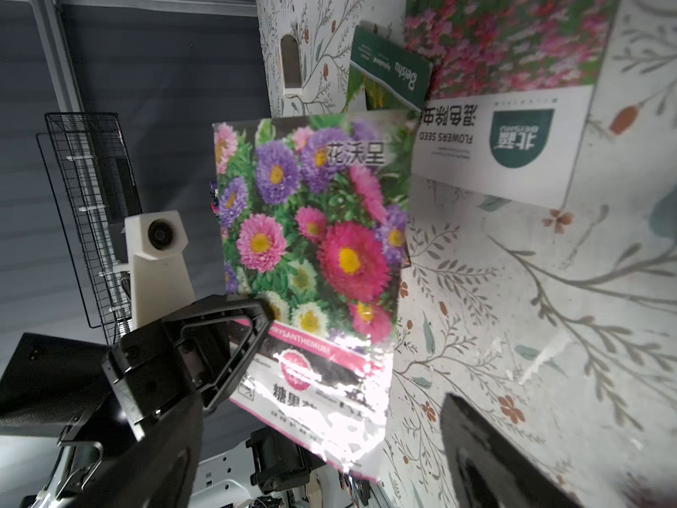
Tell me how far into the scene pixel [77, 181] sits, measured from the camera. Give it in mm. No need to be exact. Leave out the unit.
525
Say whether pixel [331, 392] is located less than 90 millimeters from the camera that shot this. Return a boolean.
false
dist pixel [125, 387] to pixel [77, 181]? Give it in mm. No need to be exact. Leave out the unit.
566
